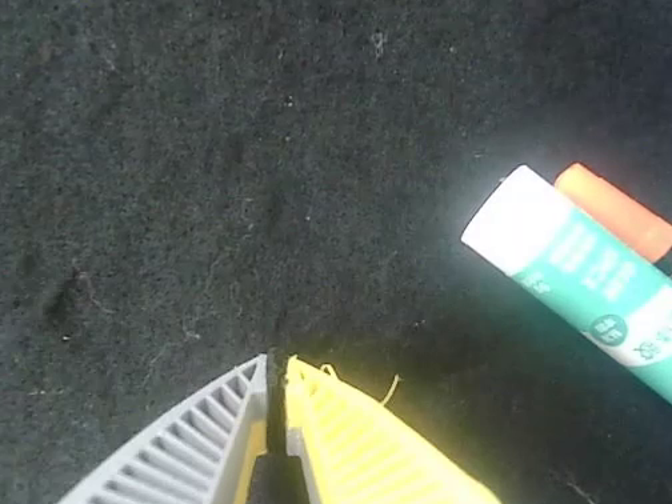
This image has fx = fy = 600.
Give me the depth of point [135, 204]. Give it in metres. Reply in plain English.
Answer:
I'd estimate 0.148 metres.
Kindly provide the distance between point [6, 4] and point [595, 495]. Give it in metres. Reply in plain English.
Answer:
I'd say 0.182 metres.
How far does point [400, 208] lie from the point of view of this shot (metres)? Reply in plain English.
Answer:
0.140 metres or so.
camera to point [6, 4] distance pls
Give it in metres. Reply in plain English.
Answer:
Depth: 0.149 metres.
At what distance from the camera does point [124, 120] appear (metres)? Reply in plain English.
Answer:
0.149 metres or so.
